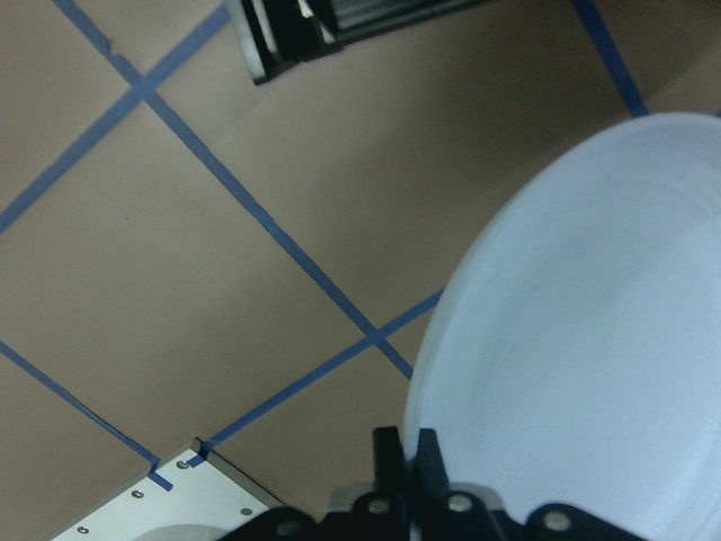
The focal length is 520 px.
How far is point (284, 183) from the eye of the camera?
351 mm

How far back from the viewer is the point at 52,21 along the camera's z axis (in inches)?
12.01

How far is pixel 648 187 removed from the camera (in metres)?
0.18

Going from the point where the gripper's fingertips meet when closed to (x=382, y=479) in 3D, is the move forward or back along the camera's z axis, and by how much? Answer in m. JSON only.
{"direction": "back", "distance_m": 0.034}

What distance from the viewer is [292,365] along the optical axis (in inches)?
16.62

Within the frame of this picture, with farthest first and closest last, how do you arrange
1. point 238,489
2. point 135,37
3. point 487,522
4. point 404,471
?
point 238,489, point 135,37, point 404,471, point 487,522

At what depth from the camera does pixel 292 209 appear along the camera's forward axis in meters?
0.36

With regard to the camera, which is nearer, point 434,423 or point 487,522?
point 487,522

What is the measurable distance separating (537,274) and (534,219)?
21 millimetres

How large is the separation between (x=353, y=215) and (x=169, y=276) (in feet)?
0.47

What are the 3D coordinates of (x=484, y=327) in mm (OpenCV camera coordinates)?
(41, 18, 176)

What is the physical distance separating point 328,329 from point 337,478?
6.43 inches

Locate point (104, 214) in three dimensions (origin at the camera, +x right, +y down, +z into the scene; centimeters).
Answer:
(-17.9, -4.0, 36.0)

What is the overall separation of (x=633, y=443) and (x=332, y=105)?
0.807ft

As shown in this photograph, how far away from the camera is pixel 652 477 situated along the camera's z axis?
218 millimetres

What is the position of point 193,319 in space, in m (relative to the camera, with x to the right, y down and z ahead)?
(-0.130, 0.036, 0.400)

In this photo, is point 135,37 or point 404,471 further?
point 135,37

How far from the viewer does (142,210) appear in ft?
1.18

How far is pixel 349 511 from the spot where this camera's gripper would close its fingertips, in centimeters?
4.6

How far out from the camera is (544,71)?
1.049 ft

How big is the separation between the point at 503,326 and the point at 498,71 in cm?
20.2

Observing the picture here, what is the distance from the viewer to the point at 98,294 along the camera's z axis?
38.9cm

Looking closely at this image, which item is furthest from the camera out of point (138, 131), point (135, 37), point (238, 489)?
point (238, 489)

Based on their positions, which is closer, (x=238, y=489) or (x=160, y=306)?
(x=160, y=306)

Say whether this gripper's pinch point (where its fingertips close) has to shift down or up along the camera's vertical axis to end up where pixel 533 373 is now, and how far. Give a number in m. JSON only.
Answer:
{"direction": "up", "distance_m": 0.021}

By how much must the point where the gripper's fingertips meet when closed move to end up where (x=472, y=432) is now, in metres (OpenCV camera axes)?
(0.026, -0.002, 0.022)
